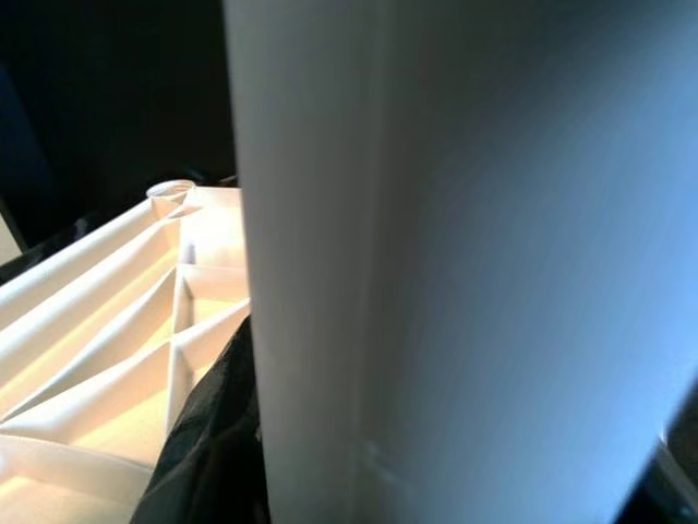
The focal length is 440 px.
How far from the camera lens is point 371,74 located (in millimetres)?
46

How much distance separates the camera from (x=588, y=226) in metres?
0.051

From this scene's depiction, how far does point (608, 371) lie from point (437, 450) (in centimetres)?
2.5

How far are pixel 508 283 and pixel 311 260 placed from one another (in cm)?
2.5

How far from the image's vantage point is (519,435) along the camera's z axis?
6.1 centimetres

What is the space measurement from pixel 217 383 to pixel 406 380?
0.031 metres

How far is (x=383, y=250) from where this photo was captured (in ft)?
0.172

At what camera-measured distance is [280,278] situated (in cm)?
6.3

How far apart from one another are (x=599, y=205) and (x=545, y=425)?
1.23 inches

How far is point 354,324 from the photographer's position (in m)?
0.057

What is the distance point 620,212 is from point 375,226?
0.028m

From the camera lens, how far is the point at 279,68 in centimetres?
4.5

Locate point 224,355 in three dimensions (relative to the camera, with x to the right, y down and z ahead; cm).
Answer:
(-2.2, 1.7, 7.4)

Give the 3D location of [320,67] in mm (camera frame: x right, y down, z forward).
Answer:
(-3, -20, 45)

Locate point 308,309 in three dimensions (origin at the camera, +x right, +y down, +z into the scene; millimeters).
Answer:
(-6, 7, 60)

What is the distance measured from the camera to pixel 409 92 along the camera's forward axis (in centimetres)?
4.6

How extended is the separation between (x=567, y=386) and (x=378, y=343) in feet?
0.086

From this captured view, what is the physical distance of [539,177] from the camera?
0.158 ft
